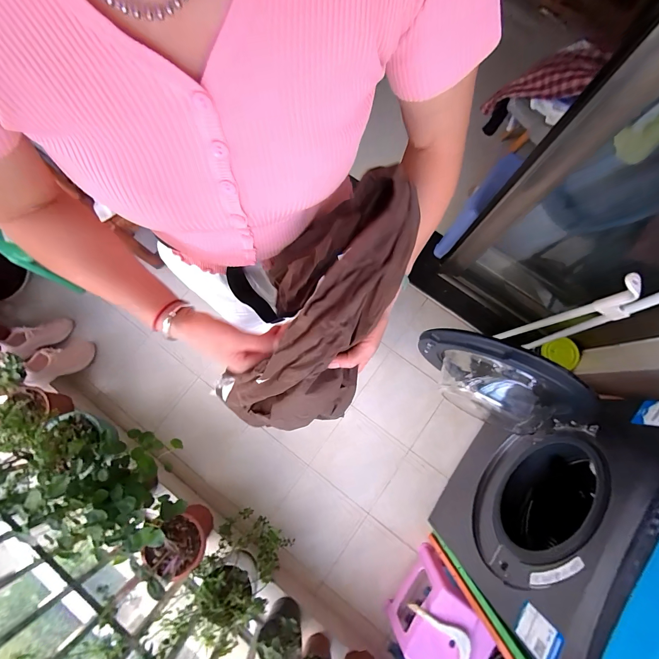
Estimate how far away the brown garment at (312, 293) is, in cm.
37.4
